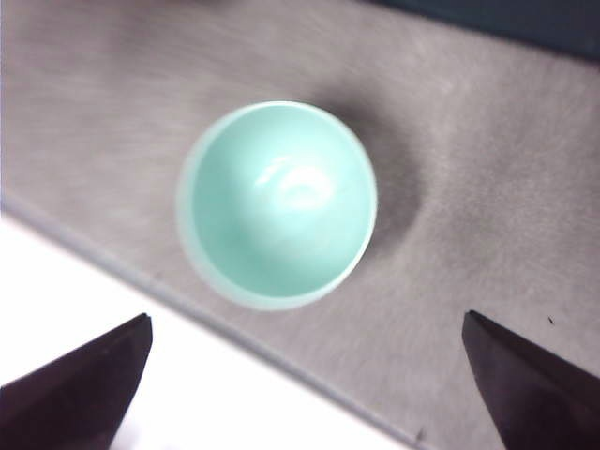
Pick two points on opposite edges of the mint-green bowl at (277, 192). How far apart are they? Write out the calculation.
Physical size ≈ 12.4 cm
Edge pixels: (277, 101), (277, 308)
Size in pixels = 308 − 101 = 207 px
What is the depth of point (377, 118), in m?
0.285
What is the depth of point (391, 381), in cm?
27.5
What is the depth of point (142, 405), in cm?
32.9
